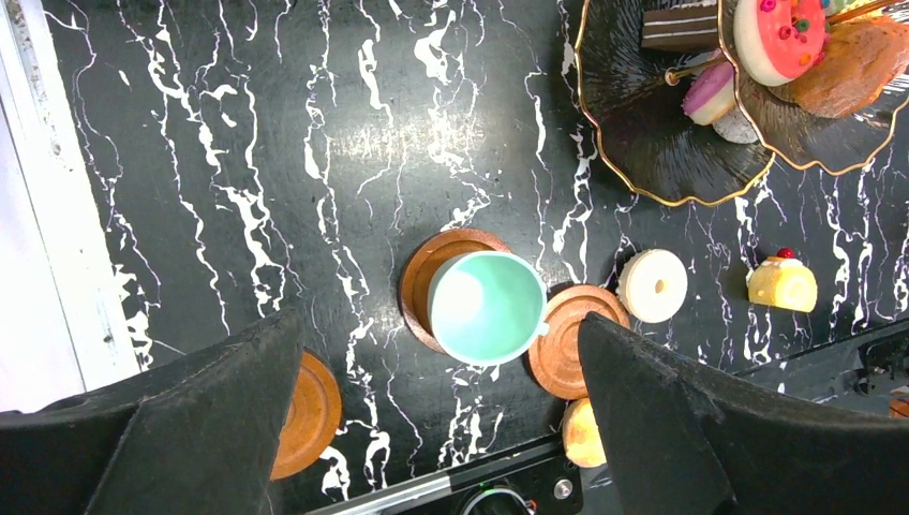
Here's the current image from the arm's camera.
Input: If you stood facing the lens, would the teal cup at pixel <487, 289> be on your right compared to the donut at pixel <652, 290>?
Output: yes
Input: A vertical line sweeps across the photo from right to left. Which does it reach last, the teal cup at pixel <487, 289> or the donut at pixel <652, 290>?
Output: the teal cup
